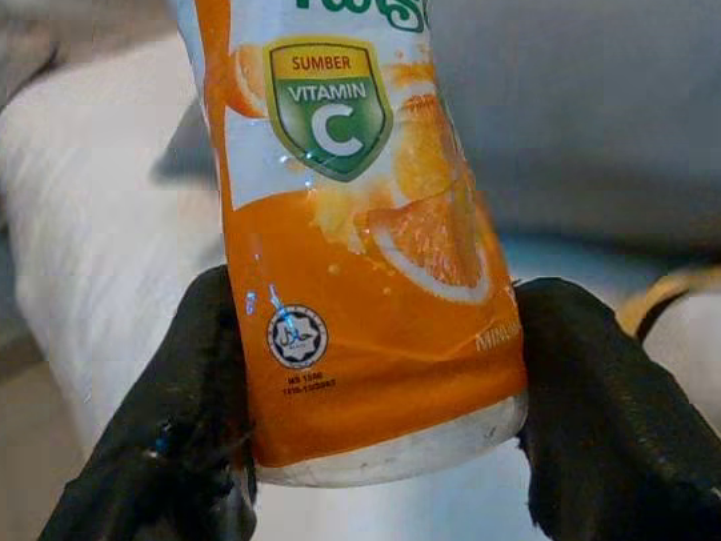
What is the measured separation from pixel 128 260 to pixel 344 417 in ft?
1.236

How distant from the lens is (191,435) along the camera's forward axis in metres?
0.063

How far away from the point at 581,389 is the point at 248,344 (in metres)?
0.044

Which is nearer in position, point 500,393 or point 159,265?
point 500,393

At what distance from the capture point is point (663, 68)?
21.9cm

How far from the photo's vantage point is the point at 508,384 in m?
0.079

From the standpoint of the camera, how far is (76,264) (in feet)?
1.414

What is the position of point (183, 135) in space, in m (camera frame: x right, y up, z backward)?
(-0.117, 0.089, -0.353)

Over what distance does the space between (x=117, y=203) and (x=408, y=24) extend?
1.434ft

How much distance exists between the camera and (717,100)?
0.699 ft

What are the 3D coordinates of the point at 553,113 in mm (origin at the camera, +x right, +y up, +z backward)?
(86, 70, -245)

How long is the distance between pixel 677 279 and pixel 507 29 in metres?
0.136

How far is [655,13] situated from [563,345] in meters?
0.207

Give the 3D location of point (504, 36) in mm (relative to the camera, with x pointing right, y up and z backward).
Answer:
(66, 108, -249)

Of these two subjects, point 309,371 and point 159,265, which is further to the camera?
point 159,265

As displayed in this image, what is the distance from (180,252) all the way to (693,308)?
12.49 inches

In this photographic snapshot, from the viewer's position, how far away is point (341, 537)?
0.755 ft

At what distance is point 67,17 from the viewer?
804 millimetres

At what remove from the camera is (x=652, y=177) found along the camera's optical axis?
251 millimetres

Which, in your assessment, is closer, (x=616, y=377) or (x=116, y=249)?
(x=616, y=377)

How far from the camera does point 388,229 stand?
0.246ft
